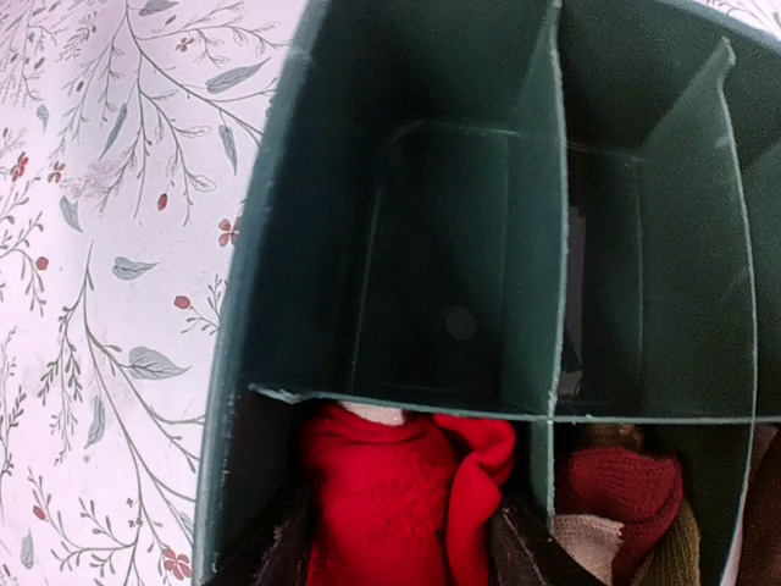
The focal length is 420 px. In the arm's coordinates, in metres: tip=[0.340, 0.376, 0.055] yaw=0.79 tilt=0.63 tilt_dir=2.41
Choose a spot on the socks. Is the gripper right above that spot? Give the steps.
Socks: at (391, 488)
Going straight down, the gripper lands at: (397, 503)
Gap right in the image ≈ 0.000 m
Gap up in the image ≈ 0.008 m
Image right, in the arm's axes = (cos(yaw), sin(yaw)) = (cos(0.79), sin(0.79)) = (0.704, 0.710)
Image up, in the arm's axes = (-sin(yaw), cos(yaw)) = (-0.710, 0.704)
Move = gap right × image right + gap up × image up = 0.000 × (0.704, 0.710) + 0.008 × (-0.710, 0.704) = (-0.006, 0.006) m
Target = tip + move = (0.340, 0.376) + (-0.006, 0.006) = (0.334, 0.382) m
Distance to move = √((-0.006)² + 0.006²) = 0.008 m
Lined up (within 0.02 m)? 0.008 < 0.02, so yes
